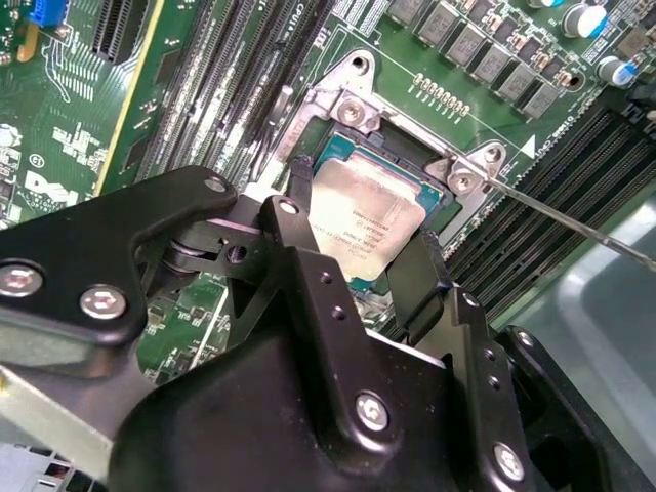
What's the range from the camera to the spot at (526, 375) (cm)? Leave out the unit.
10.3

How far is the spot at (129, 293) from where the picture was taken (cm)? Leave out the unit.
6.5

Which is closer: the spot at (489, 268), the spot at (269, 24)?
spot at (269, 24)

